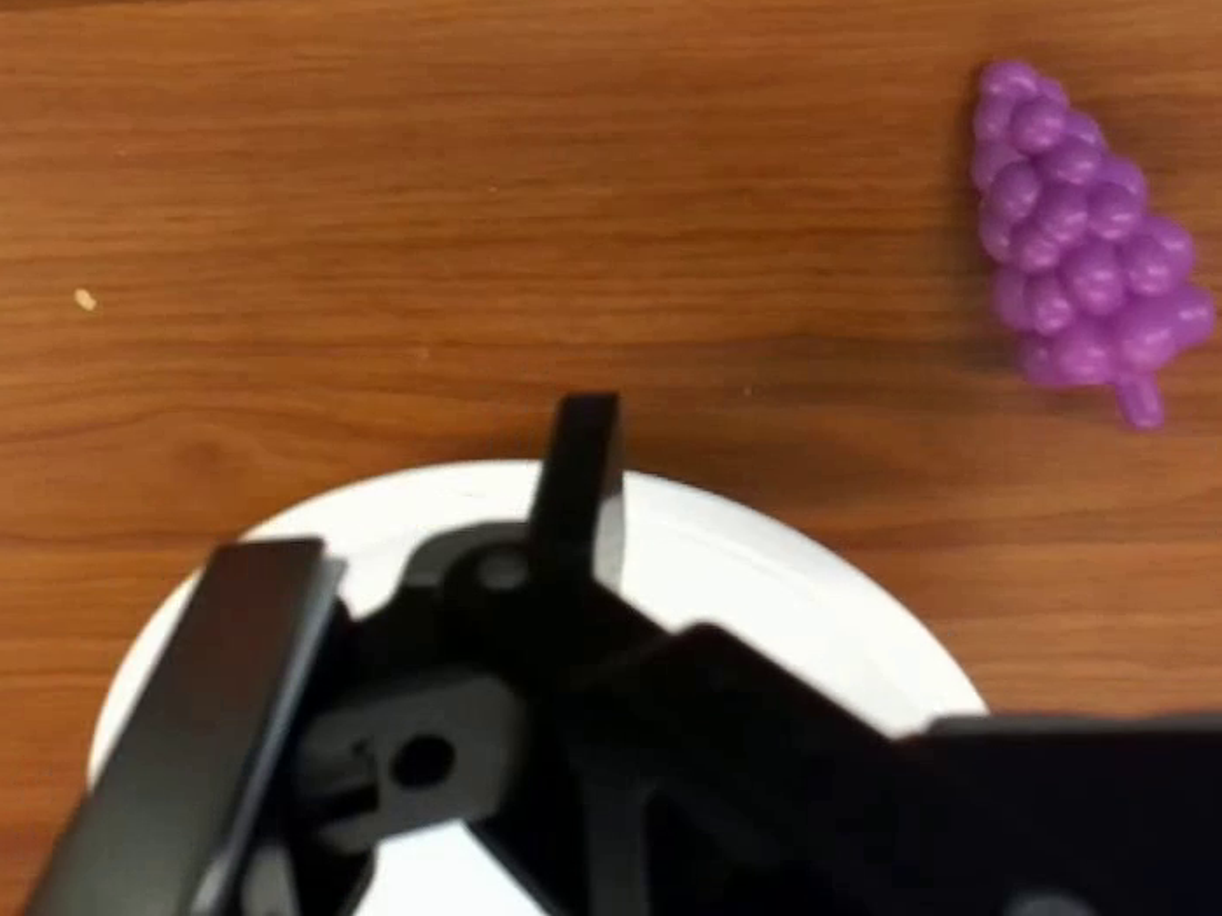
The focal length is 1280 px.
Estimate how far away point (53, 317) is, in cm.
31.4
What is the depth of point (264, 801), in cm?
8.7
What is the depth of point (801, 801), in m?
0.080
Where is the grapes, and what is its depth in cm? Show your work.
Position in the image: (1084, 243)
Edges: (994, 64), (1162, 422)
Size in the image = √((1162 - 994)² + (422 - 64)²) = 395 px
Physical size ≈ 8.2 cm
Distance = focal length · physical size / size in the image = 1280 · 8.2 / 395 = 26.6 cm
